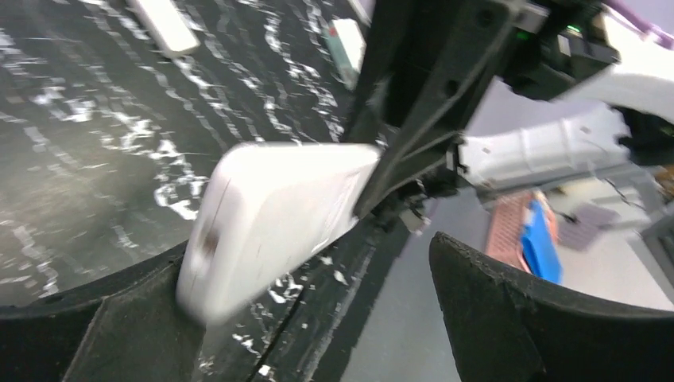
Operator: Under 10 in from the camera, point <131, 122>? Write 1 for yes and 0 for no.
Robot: 0
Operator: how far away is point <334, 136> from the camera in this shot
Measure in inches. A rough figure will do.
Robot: 22 in
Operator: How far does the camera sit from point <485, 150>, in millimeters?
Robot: 500 mm
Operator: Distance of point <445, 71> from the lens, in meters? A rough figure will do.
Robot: 0.16 m
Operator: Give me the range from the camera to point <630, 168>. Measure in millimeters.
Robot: 660 mm
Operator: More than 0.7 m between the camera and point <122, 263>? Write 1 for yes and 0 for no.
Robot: 0
